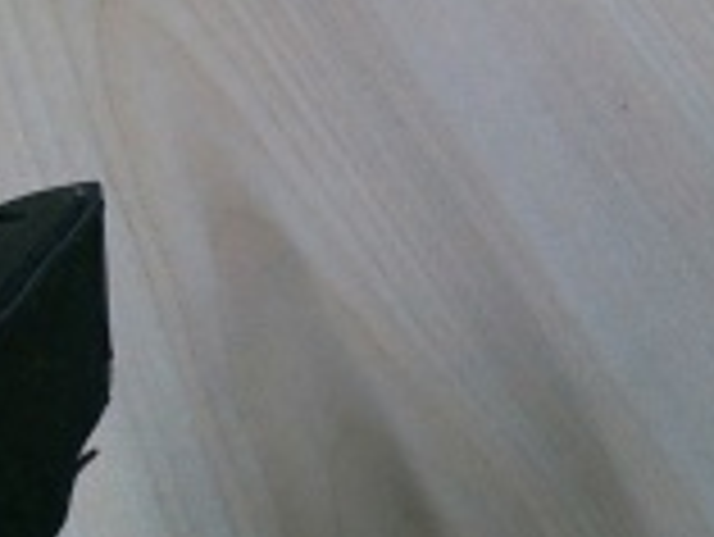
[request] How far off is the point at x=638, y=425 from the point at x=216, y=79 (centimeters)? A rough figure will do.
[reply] About 8 cm.
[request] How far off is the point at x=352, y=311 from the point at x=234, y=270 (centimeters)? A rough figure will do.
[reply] About 2 cm.
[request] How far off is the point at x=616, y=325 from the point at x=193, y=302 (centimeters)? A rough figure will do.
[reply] About 6 cm.
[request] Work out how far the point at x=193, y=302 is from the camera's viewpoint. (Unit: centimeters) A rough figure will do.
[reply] About 15 cm.
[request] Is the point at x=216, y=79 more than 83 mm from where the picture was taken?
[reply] Yep.
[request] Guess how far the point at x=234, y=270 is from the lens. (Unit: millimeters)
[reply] About 148 mm.
